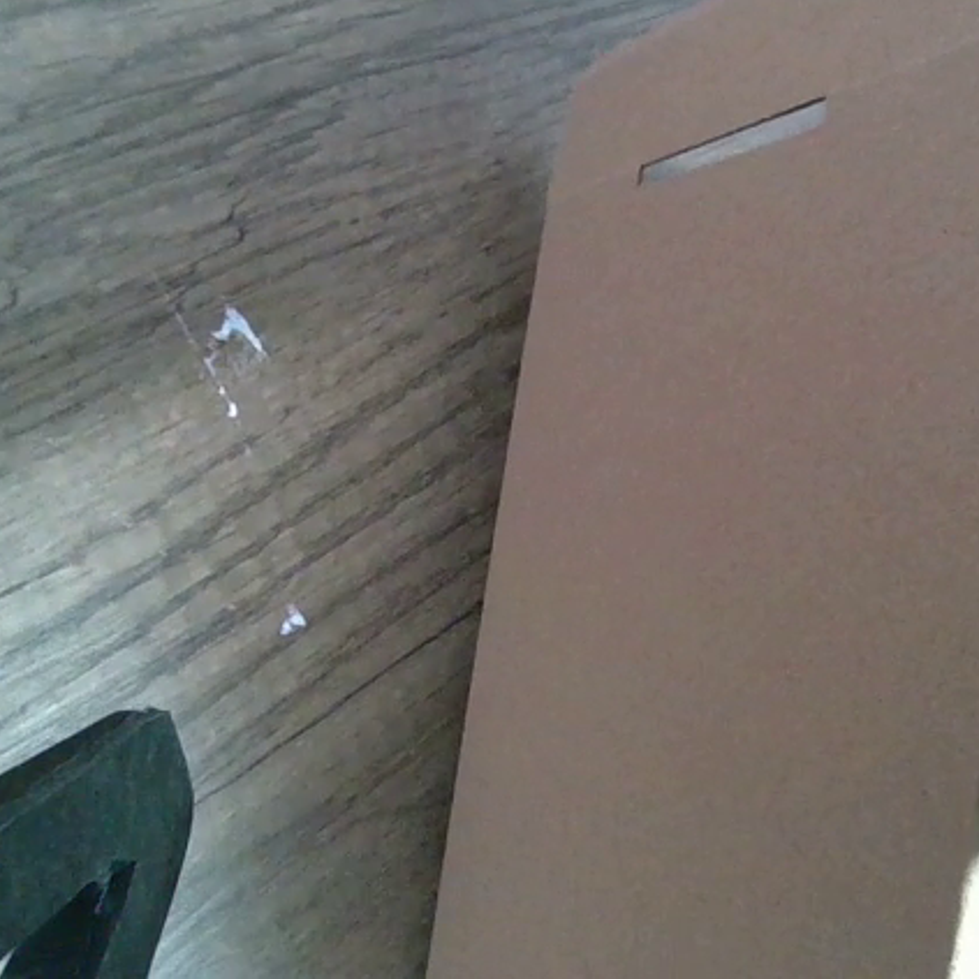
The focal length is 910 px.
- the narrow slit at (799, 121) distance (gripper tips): 0.094 m
